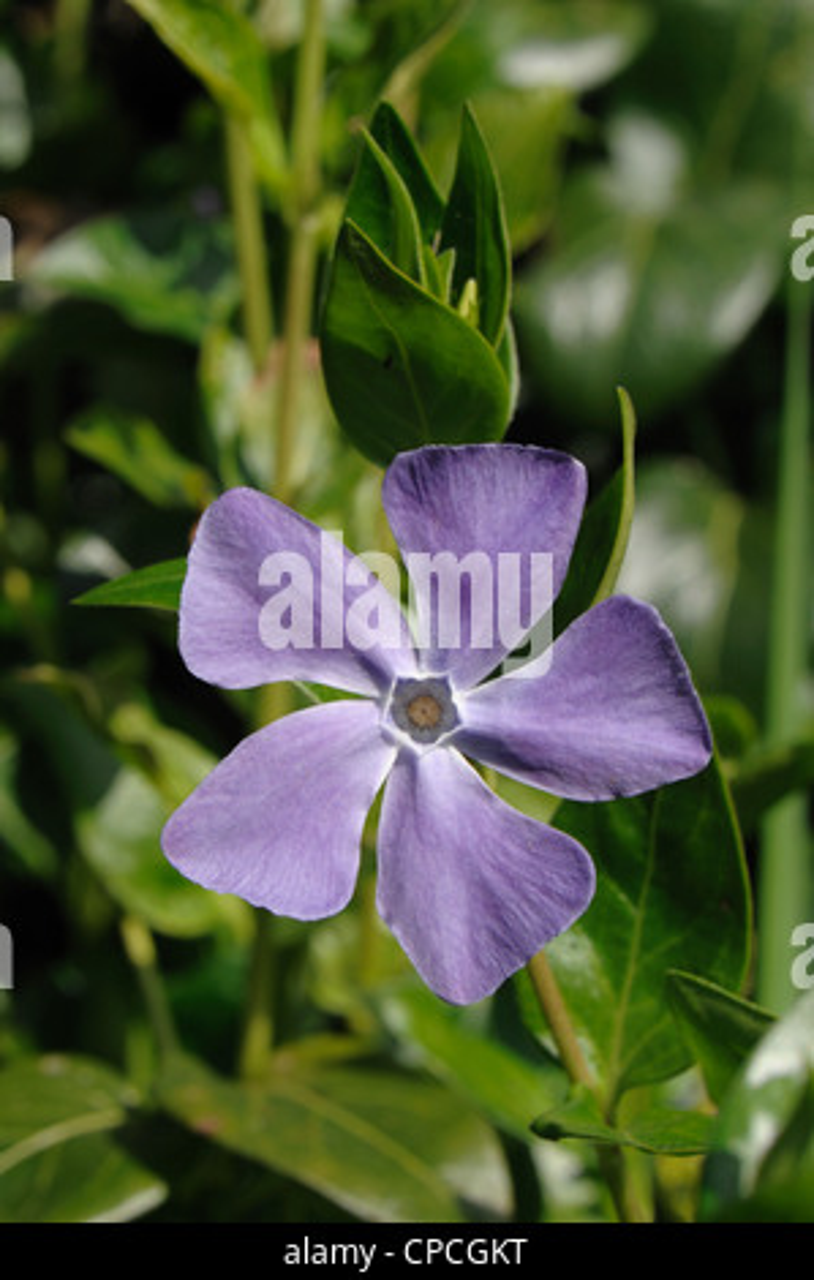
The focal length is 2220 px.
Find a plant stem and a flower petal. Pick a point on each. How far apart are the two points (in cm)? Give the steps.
Plant stem: at (583, 1077), depth ≈ 18.9 cm
Flower petal: at (469, 875), depth ≈ 17.3 cm
Gap across the image ≈ 2.2 cm
Depth gap = 18.9 − 17.3 = 1.6 cm
Distance = √(gap across the image² + depth gap²) = √(2.2² + 1.6²) = 2.7 cm
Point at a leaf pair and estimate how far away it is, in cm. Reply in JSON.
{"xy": [420, 300], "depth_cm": 17.4}
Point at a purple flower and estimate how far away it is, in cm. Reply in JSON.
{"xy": [426, 712], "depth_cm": 18.0}
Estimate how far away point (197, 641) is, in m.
0.167
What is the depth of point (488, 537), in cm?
17.1
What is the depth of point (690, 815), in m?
0.191
